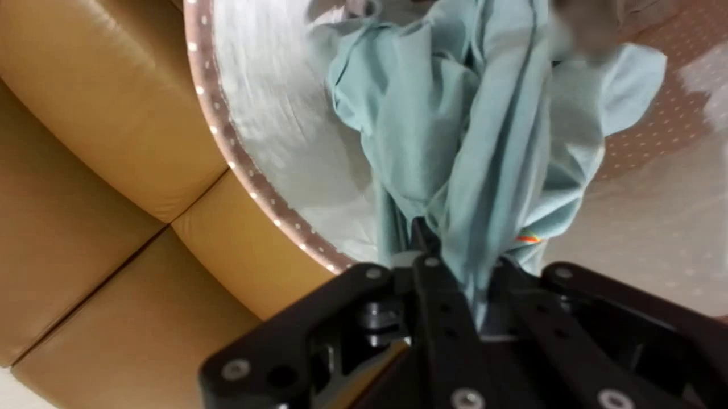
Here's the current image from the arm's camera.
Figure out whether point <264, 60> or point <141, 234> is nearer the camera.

point <264, 60>

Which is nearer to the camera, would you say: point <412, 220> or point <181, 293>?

point <412, 220>

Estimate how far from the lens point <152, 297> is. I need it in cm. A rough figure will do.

114 centimetres

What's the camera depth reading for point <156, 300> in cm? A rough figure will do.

114 centimetres

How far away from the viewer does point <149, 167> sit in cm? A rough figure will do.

105 centimetres

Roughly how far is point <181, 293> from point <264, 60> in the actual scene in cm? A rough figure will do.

105 centimetres

